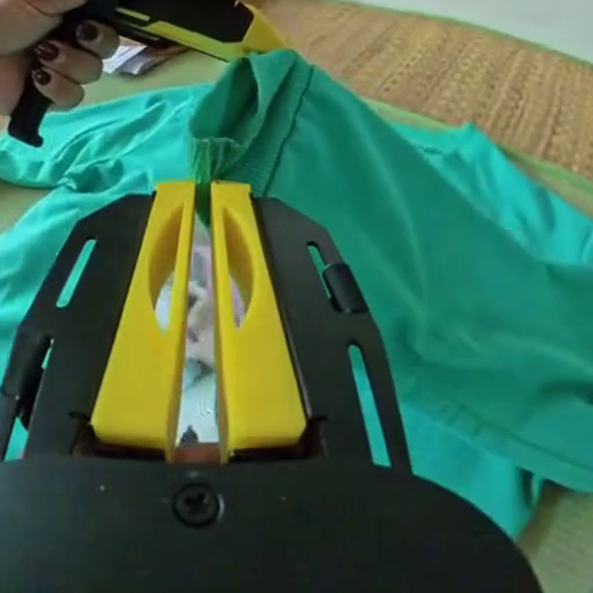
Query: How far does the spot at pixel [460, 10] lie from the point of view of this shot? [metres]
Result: Approx. 0.602 m
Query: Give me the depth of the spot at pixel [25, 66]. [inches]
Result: Approx. 6.4 in
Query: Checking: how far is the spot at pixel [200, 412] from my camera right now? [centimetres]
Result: Approx. 33.3 cm
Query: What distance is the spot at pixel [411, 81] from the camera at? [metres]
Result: Approx. 0.553 m
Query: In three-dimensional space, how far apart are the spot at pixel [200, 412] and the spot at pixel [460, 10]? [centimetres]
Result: Approx. 76.9 cm
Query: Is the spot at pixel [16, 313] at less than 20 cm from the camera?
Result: No
